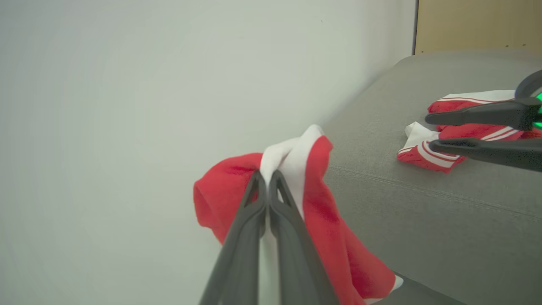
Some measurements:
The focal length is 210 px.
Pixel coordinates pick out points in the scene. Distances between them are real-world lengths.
Prompt: Distance from point <145, 254> to point <148, 213>? A rough figure will do.
Response: 86 millimetres

Prompt: Distance from the white wall @ <106, 106> to point <121, 223>? A rough figure will do.
Response: 197 millimetres

Prompt: Distance from point <142, 123> to point <153, 292>? A rough figure will do.
Response: 353 millimetres

Prompt: Distance from point <188, 181> to point <125, 194>? A rough figure will do.
Response: 110 millimetres

Prompt: Check which of the white wall @ <106, 106> and point <121, 223> is farther from the camera.
Response: point <121, 223>

Prompt: Estimate the distance between the camera and point <145, 254>. A rough figure will do.
Response: 389 millimetres

Prompt: Point <142, 123> is how far from the camera? A rough figure will do.
Response: 334 millimetres

